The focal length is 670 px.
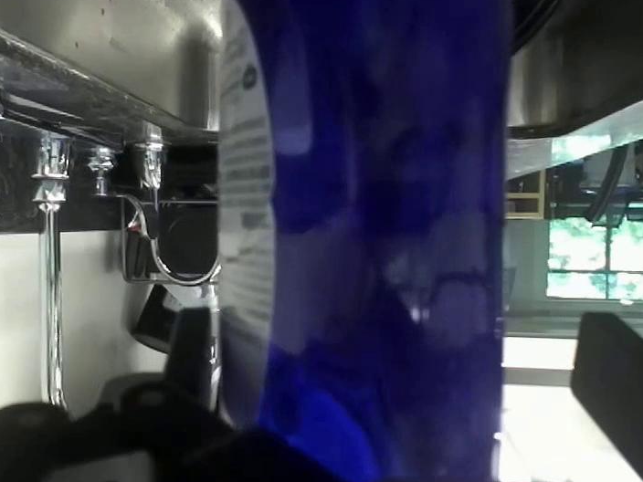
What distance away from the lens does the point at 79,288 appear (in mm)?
763

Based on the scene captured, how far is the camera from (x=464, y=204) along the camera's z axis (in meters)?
0.112

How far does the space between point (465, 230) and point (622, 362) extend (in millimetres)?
57

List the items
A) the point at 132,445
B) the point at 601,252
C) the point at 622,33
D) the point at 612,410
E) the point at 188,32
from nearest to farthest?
1. the point at 132,445
2. the point at 612,410
3. the point at 622,33
4. the point at 188,32
5. the point at 601,252

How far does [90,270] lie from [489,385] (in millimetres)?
742

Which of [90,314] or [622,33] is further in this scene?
[90,314]

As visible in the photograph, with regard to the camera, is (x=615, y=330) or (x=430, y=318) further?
(x=615, y=330)

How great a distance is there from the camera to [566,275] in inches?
205.47

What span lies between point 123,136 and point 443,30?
63.2cm

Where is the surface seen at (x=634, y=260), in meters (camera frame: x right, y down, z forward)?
(2.262, 0.145, 5.049)

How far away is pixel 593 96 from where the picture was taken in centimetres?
60.9

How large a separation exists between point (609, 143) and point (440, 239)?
76.2 centimetres

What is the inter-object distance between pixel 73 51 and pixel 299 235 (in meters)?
0.397

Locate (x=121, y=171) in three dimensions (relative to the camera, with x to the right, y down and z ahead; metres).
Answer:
(-0.220, -0.077, 0.723)

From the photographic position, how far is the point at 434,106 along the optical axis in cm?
11.1

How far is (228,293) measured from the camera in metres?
0.141

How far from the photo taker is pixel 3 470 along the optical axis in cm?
9.2

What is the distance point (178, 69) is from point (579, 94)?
15.72 inches

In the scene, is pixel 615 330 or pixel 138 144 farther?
pixel 138 144

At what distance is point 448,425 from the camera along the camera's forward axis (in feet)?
0.373

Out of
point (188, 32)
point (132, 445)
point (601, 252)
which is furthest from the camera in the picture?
point (601, 252)

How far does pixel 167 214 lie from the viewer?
2.659 ft

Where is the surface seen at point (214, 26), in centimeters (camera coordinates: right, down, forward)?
(-12.0, -23.9, 74.3)
